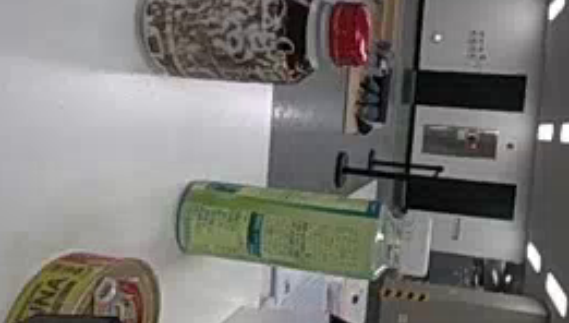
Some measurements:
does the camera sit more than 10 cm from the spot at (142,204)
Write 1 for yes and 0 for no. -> 1
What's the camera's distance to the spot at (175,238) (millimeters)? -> 360 mm.
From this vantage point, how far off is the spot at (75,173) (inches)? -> 10.4 in.
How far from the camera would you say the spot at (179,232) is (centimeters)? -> 35.5 cm.
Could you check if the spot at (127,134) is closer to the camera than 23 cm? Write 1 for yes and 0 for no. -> 0
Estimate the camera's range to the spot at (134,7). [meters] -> 0.293 m.
